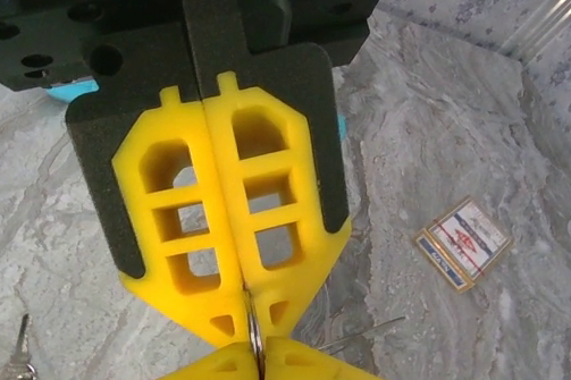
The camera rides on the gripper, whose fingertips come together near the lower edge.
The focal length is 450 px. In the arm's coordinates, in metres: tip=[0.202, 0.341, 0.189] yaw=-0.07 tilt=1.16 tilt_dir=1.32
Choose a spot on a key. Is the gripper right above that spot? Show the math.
Key: at (17, 377)
Spot straight below the gripper: below the image
Error right in the image ≈ -0.061 m
Error up in the image ≈ 0.038 m
Image right, in the arm's axes = (cos(yaw), sin(yaw)) = (cos(-0.07), sin(-0.07)) = (0.998, -0.070)
Image up, in the arm's axes = (-sin(yaw), cos(yaw)) = (0.070, 0.998)
Move = error right × image right + error up × image up = -0.061 × (0.998, -0.070) + 0.038 × (0.070, 0.998) = (-0.058, 0.042) m
Target = tip + move = (0.202, 0.341) + (-0.058, 0.042) = (0.144, 0.383) m
Length of the move = √((-0.058)² + 0.042²) = 0.072 m
Lined up (within 0.02 m)? 0.072 ≥ 0.02, so no
